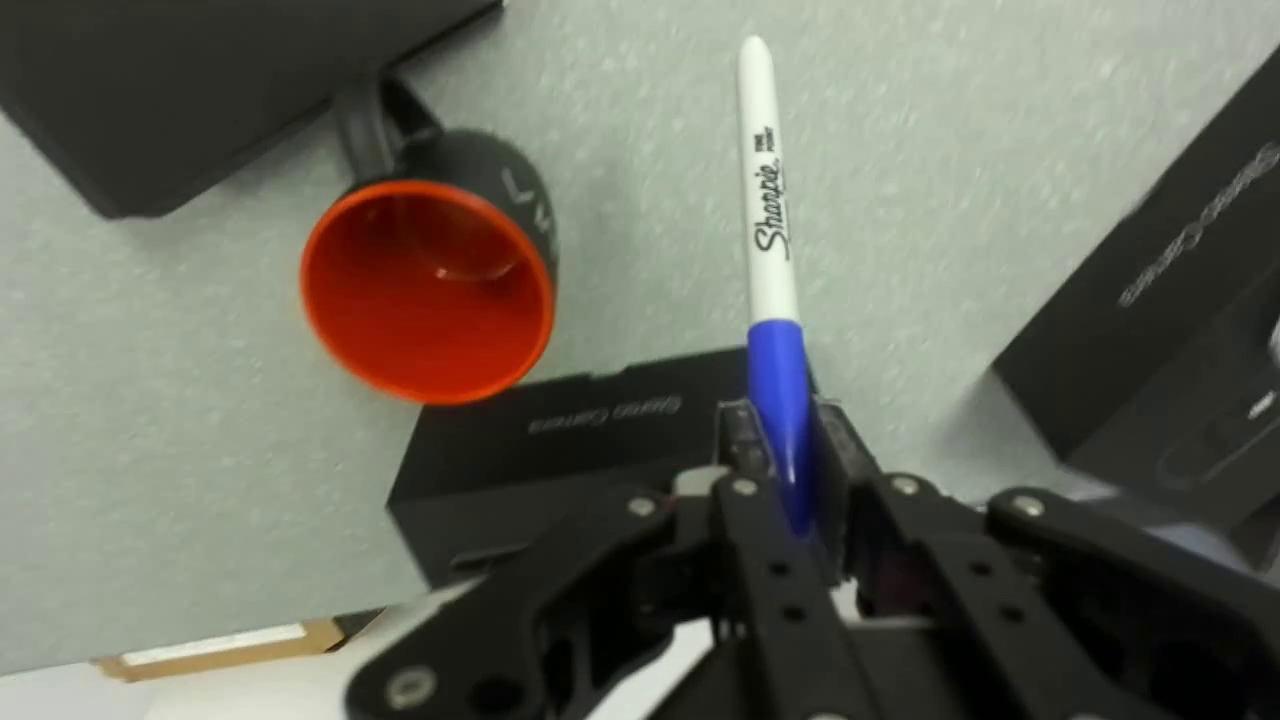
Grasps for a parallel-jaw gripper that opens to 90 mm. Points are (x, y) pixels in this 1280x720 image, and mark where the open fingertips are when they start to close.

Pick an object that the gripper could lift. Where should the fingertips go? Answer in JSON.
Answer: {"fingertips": [[331, 179], [564, 321]]}

